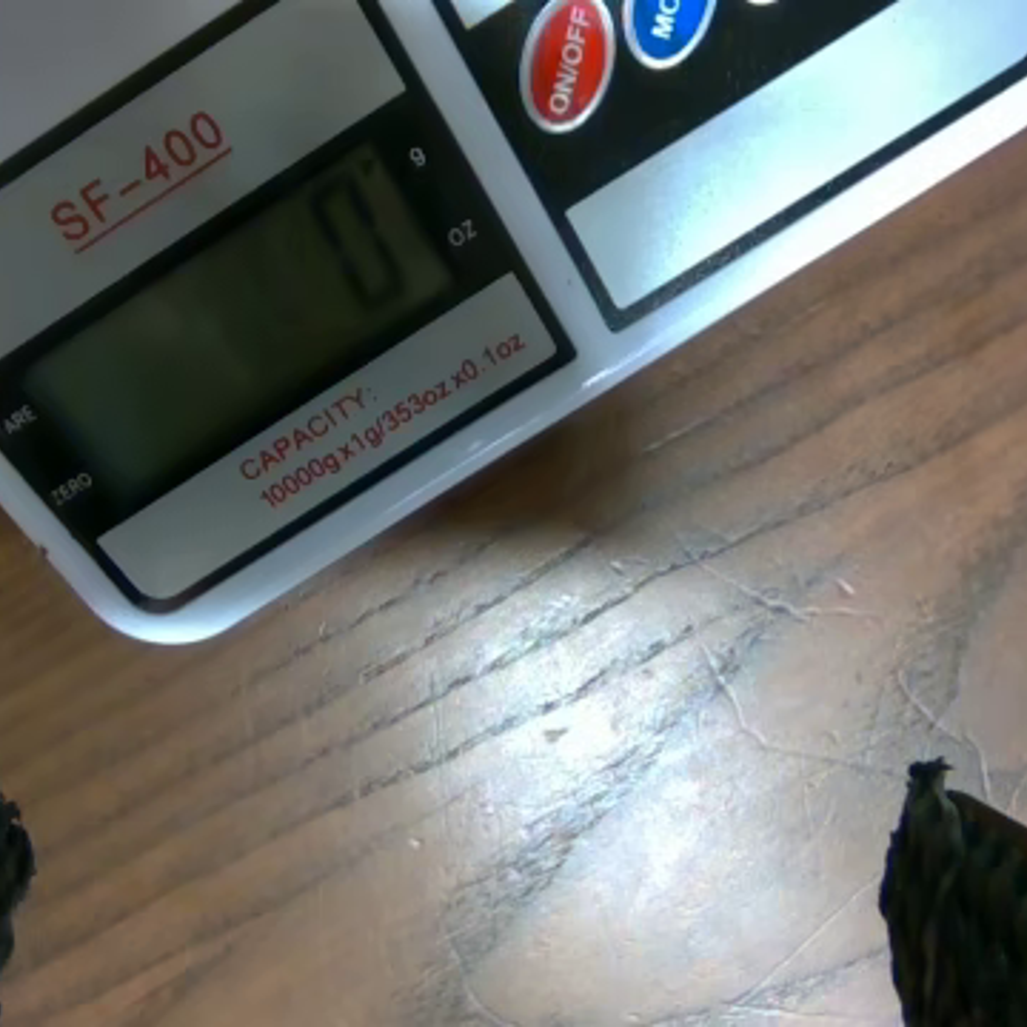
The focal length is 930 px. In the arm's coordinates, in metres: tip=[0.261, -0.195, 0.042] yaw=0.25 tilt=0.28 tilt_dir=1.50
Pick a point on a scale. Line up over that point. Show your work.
Scale: pixel (241, 252)
Going straight down, the gripper lands at: (428, 661)
Error right in the image ≈ -0.024 m
Error up in the image ≈ 0.061 m
Image right, in the arm's axes = (cos(yaw), sin(yaw)) = (cos(0.25), sin(0.25)) = (0.969, 0.247)
Image up, in the arm's axes = (-sin(yaw), cos(yaw)) = (-0.247, 0.969)
Move = error right * image right + error up * image up = -0.024 * (0.969, 0.247) + 0.061 * (-0.247, 0.969) = (-0.038, 0.053) m
New position = tip + move = (0.261, -0.195) + (-0.038, 0.053) = (0.223, -0.142) m
Distance to move = sqrt((-0.038)^2 + 0.053^2) = 0.065 m
Lined up before moving (within 0.02 m)? 0.065 >= 0.02, so no
